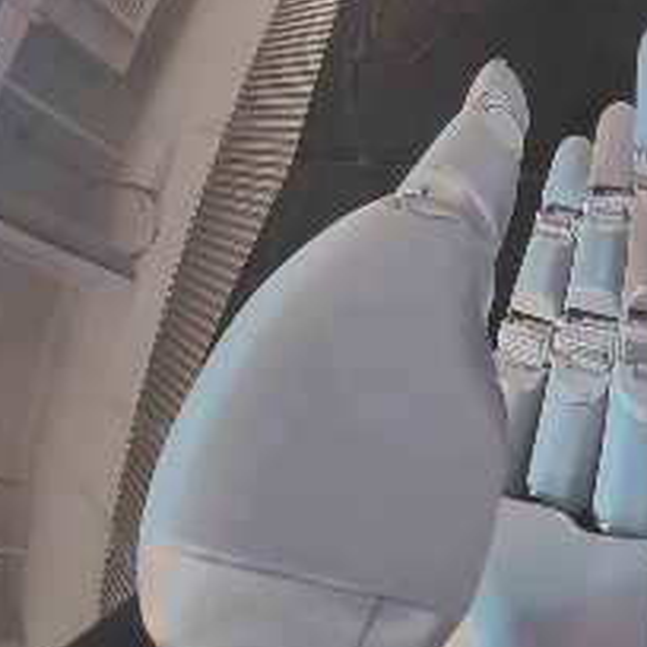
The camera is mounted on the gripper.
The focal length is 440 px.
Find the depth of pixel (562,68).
27.6 in
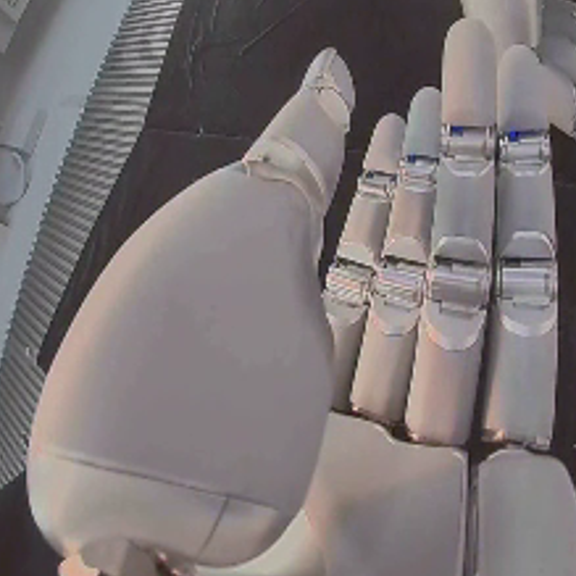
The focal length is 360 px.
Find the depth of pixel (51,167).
55.9 in
